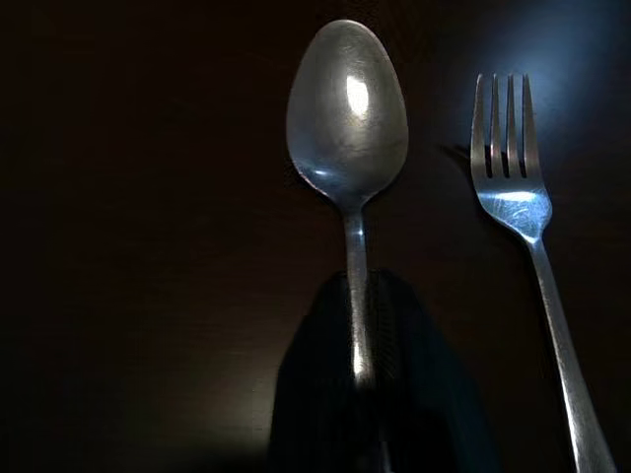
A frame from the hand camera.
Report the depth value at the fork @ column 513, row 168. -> 12 centimeters
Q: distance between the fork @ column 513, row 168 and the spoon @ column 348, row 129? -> 5 centimeters
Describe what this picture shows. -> A metal spoon and a metal fork lie side by side on a dark surface, with a dark shape across the spoon's handle.
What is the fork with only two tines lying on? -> The fork has four tines; it's on a dark surface.
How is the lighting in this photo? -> Very dim, with a few bright reflections
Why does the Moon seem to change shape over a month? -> As it orbits Earth, we see different amounts of its sunlit half.
